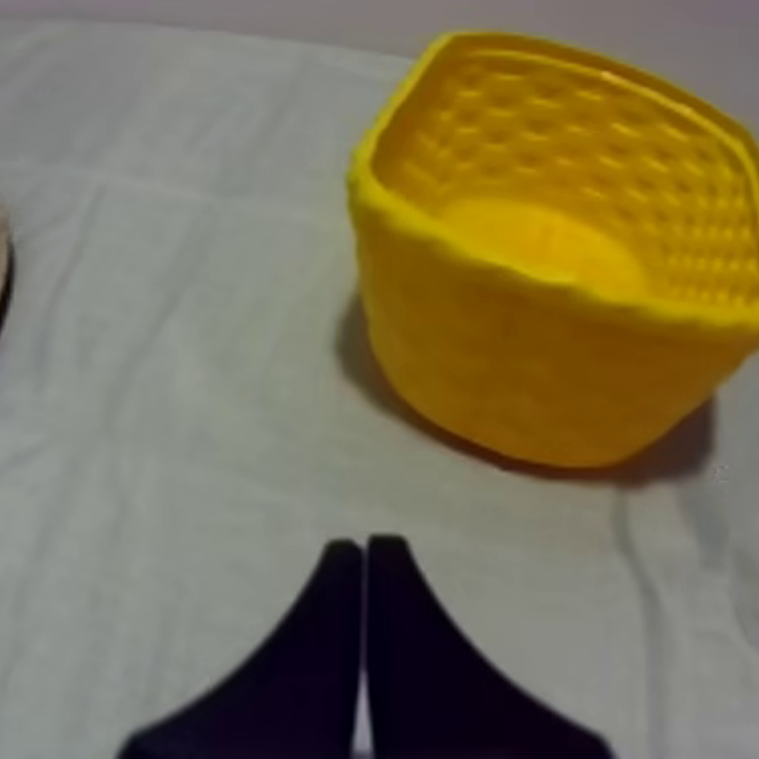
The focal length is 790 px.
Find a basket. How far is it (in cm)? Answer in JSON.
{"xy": [578, 285], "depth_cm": 24.5}
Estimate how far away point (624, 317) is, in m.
0.25
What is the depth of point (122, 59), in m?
0.53
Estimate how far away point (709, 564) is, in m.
0.30
